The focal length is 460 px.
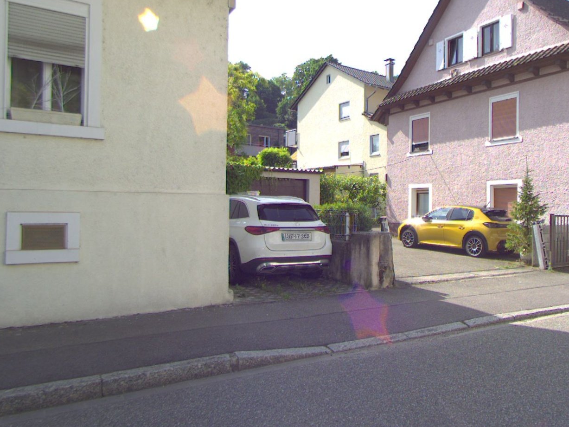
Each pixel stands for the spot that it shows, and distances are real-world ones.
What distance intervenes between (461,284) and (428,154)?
9.31m

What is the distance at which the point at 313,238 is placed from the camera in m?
8.40

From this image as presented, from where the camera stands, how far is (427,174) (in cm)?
1701

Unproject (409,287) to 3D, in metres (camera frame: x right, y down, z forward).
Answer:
(2.29, 1.29, 8.31)

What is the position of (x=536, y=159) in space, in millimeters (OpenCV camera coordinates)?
(7546, -1551, 13311)

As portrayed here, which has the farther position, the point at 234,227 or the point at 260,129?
the point at 260,129

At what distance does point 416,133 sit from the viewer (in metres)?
17.6

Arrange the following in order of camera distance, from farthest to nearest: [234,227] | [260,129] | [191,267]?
[260,129], [234,227], [191,267]

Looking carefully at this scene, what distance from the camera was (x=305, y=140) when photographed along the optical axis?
119 feet

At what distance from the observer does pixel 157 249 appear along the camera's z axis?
21.3ft

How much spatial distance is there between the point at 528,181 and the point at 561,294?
181 inches

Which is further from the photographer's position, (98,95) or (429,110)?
(429,110)

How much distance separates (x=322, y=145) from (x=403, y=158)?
1660 cm

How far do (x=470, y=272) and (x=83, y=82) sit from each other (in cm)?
808

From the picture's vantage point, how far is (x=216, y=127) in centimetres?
689

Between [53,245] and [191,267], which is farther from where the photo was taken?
[191,267]

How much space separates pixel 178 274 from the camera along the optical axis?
6.62m

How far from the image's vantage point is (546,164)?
42.7 ft

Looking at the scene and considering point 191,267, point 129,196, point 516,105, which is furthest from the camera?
point 516,105

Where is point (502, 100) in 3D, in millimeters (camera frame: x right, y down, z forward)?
(7039, -3508, 14322)

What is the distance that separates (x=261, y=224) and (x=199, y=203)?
159cm

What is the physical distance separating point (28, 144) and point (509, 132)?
43.8 ft

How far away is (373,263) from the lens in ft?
27.1
